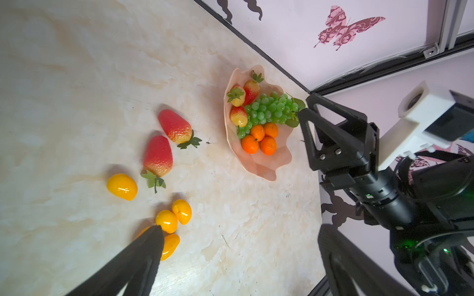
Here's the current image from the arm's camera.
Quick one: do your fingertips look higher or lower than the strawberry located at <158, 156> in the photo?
Lower.

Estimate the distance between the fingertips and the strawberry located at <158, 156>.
Approx. 192 millimetres.

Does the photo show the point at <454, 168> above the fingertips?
Yes.

